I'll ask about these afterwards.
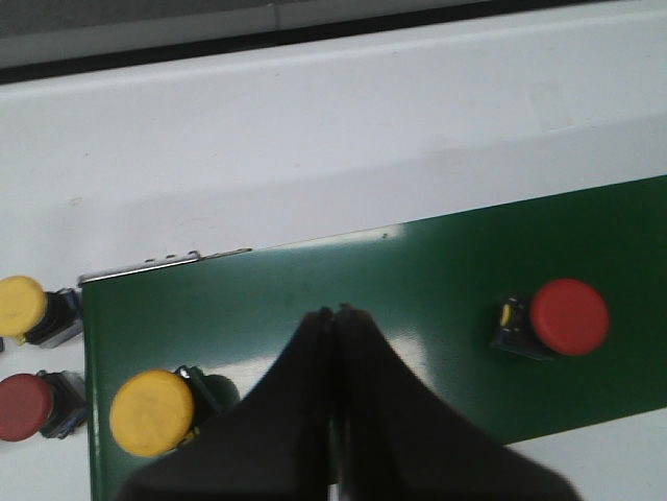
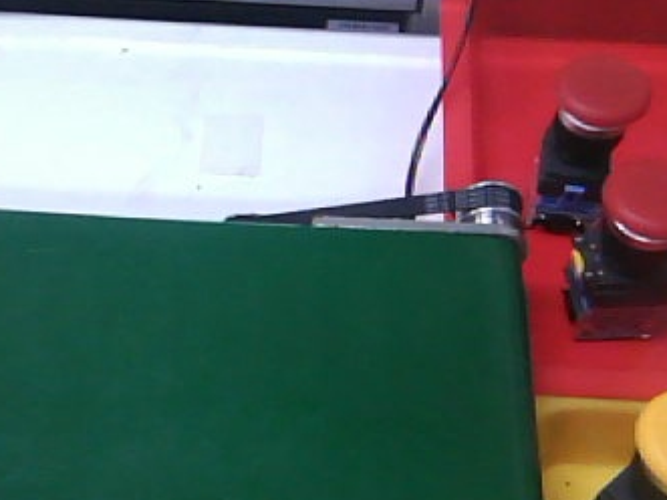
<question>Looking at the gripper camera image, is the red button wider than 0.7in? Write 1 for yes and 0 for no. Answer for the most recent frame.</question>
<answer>1</answer>
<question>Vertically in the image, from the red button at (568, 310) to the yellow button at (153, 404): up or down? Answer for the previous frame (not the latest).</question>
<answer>Down.</answer>
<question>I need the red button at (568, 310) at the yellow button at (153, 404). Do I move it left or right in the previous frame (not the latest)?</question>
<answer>Left.</answer>
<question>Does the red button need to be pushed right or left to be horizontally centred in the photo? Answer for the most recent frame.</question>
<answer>Left.</answer>
